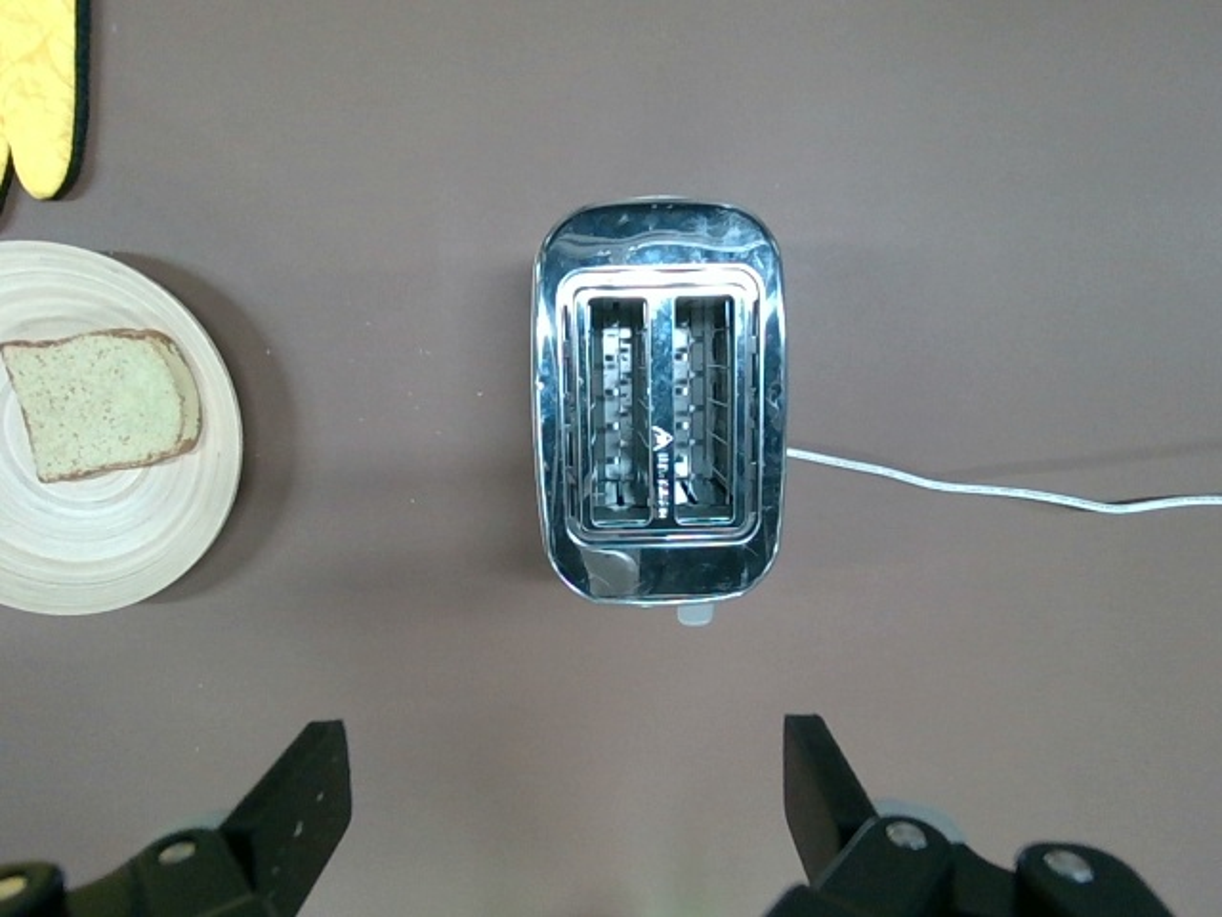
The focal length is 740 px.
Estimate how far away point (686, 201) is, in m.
0.436
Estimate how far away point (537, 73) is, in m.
0.591
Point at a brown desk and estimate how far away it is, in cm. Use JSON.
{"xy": [380, 117], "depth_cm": 59.5}
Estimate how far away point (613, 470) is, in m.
0.469
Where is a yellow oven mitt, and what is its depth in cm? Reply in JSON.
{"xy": [41, 85], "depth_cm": 57.0}
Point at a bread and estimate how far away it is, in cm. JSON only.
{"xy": [100, 405], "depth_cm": 59.4}
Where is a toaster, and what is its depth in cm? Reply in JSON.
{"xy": [661, 396], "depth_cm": 45.0}
